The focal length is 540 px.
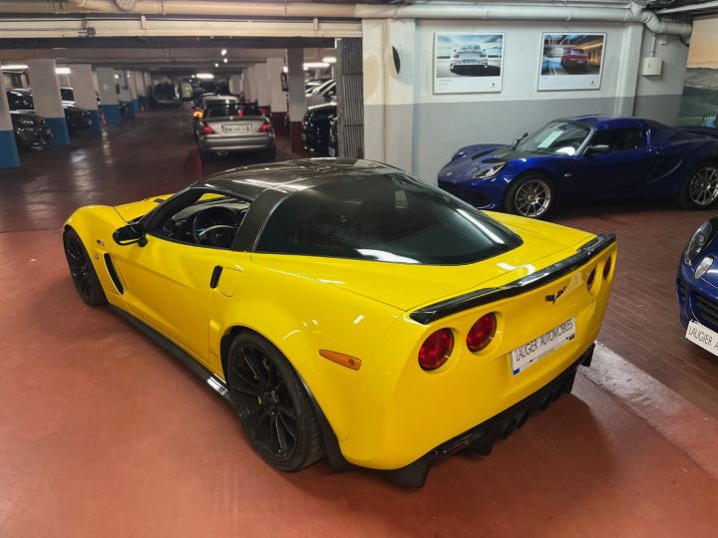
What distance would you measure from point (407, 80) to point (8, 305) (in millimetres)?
5771

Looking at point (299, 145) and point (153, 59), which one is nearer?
point (299, 145)

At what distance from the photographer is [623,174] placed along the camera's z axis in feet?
21.5

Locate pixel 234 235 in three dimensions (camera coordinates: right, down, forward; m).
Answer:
(-0.60, -0.16, 2.63)

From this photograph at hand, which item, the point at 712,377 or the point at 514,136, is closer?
the point at 712,377

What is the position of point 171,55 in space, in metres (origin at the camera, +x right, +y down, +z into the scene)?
(-7.50, -8.53, 21.52)

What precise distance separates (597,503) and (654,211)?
5.87 meters

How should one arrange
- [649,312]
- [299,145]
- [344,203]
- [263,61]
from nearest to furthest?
[344,203]
[649,312]
[299,145]
[263,61]

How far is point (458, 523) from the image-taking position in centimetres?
209

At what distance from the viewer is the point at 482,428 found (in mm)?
2076

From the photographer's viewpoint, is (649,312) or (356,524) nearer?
(356,524)

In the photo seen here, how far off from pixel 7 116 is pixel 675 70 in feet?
43.8

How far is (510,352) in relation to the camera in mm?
2027

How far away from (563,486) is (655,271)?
321 cm

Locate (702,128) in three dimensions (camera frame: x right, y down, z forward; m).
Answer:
(4.75, -1.95, 7.45)

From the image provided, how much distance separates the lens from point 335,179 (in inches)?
106

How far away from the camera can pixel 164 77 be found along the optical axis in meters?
52.0

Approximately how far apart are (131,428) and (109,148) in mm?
15184

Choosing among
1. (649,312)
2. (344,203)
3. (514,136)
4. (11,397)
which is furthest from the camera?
(514,136)

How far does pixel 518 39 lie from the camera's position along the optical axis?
27.0 ft

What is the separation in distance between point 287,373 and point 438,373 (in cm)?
63

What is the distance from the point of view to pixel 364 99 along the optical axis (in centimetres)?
785

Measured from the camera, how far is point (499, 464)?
2406mm
